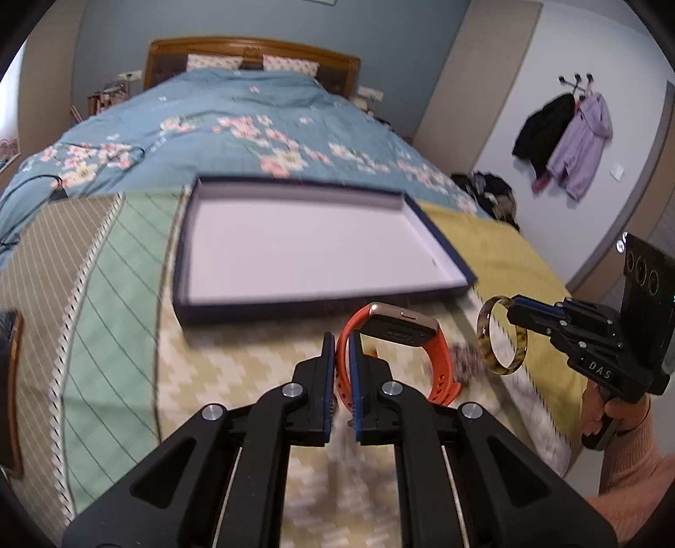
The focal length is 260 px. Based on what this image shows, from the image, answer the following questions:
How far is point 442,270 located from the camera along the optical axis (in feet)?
1.027

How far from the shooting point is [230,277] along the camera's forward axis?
0.692 ft

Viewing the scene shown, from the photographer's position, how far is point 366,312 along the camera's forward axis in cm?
12.5

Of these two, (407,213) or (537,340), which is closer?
(537,340)

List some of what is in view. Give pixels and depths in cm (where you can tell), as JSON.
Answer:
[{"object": "smartwatch", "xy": [401, 329], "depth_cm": 13.0}, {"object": "bangle", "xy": [501, 337]}, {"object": "bed", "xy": [126, 295], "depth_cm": 16.0}]

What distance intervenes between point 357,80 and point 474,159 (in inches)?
49.38

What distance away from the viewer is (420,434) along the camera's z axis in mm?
57

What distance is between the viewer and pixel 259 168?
483 mm

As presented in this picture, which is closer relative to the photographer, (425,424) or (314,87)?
(425,424)

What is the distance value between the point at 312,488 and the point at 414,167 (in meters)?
1.032

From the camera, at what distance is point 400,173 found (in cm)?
81.2

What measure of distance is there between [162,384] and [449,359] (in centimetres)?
17.8

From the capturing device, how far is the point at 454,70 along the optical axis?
5.721 feet

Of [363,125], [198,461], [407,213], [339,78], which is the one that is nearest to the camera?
[198,461]

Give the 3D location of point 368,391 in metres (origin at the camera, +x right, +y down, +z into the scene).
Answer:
(0.009, 0.039, 0.079)

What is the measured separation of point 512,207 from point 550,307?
1.748 m

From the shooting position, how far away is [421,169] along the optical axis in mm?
949

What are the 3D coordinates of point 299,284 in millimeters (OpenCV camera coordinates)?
(-36, 11, 229)
